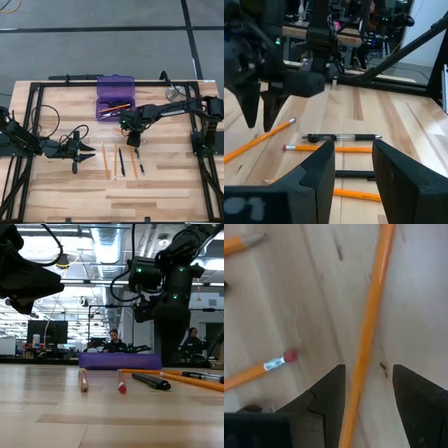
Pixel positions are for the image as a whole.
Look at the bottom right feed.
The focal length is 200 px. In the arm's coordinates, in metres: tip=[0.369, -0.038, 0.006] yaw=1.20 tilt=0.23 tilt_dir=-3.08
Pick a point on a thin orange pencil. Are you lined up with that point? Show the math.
Thin orange pencil: at (365, 342)
Where the gripper would land: (370, 363)
Error right in the image ≈ -0.003 m
Error up in the image ≈ 0.013 m
Image right, in the arm's axes = (cos(yaw), sin(yaw)) = (cos(1.20), sin(1.20)) = (0.362, 0.932)
Image up, in the arm's axes = (-sin(yaw), cos(yaw)) = (-0.932, 0.362)
Move = error right × image right + error up × image up = -0.003 × (0.362, 0.932) + 0.013 × (-0.932, 0.362) = (-0.013, 0.002) m
Target = tip + move = (0.369, -0.038) + (-0.013, 0.002) = (0.356, -0.036) m
Length of the move = √((-0.013)² + 0.002²) = 0.013 m
Lined up (within 0.02 m)? 0.013 < 0.02, so yes
